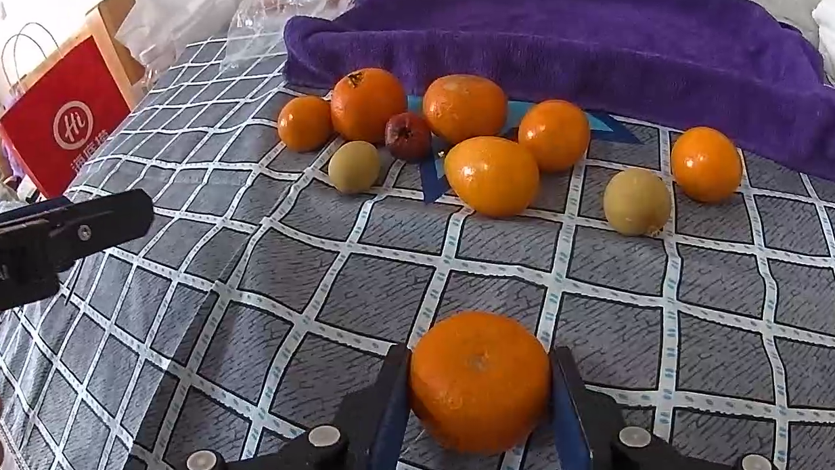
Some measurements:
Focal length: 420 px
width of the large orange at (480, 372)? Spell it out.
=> Thirty-six millimetres.
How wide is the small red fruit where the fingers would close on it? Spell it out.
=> Twenty-two millimetres.
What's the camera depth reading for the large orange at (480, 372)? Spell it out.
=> Ninety-nine millimetres.
